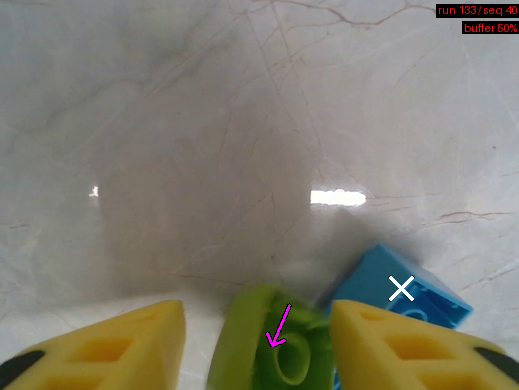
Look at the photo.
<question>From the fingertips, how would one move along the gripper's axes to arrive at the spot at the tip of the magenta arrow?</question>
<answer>To get to the spot at the tip of the magenta arrow: 0.4 centimetres right, 0.6 centimetres down and 0.5 centimetres back.</answer>
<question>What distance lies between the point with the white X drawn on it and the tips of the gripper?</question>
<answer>About 4.7 centimetres.</answer>
